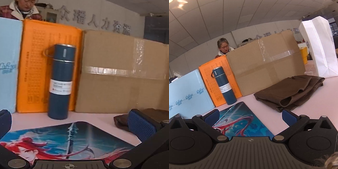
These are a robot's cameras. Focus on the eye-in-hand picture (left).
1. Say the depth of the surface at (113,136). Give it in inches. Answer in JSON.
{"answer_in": 18.1}
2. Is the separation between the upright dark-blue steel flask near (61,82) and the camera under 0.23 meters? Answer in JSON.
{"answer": false}
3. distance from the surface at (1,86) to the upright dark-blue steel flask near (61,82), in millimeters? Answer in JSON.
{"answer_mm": 176}
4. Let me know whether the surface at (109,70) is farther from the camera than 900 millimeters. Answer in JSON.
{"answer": false}
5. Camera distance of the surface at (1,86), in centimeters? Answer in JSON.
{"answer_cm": 47.3}
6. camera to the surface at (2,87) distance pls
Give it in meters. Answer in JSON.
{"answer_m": 0.477}
